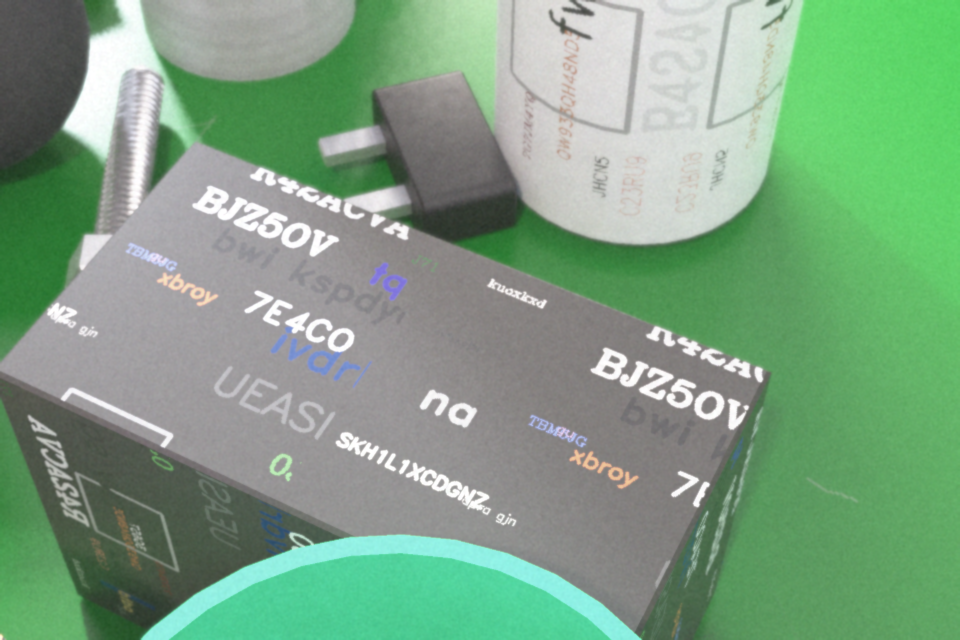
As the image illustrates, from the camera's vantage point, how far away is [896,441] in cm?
36.4

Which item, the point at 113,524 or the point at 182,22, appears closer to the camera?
the point at 113,524

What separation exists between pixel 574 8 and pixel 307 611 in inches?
6.23

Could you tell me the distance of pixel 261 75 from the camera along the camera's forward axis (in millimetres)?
434

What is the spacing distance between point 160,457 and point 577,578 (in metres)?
0.073

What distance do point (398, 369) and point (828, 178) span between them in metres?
0.180

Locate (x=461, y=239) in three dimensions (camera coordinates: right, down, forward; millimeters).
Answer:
(-5, -20, 397)

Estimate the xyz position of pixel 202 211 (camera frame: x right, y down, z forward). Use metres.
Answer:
(-0.052, -0.020, 0.297)

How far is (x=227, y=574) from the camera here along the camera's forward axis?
0.948 feet

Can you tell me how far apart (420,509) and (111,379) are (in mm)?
59

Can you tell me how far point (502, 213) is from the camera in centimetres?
39.4

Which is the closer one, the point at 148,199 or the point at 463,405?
the point at 463,405

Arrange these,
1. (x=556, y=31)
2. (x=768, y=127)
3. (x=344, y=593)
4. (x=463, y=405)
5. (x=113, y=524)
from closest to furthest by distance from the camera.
(x=344, y=593), (x=463, y=405), (x=113, y=524), (x=556, y=31), (x=768, y=127)

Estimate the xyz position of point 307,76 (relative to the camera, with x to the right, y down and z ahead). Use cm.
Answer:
(-4.7, -6.7, 43.6)

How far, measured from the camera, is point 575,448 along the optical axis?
0.265 meters

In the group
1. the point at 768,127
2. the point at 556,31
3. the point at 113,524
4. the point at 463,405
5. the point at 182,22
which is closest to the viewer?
the point at 463,405

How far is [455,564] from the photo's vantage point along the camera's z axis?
0.755 feet

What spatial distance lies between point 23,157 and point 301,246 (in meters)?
0.135

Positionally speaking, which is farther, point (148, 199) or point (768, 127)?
point (768, 127)

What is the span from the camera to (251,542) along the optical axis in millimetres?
273

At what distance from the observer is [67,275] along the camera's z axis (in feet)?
1.243

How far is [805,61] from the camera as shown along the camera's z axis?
1.448 ft

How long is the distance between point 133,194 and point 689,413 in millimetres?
176
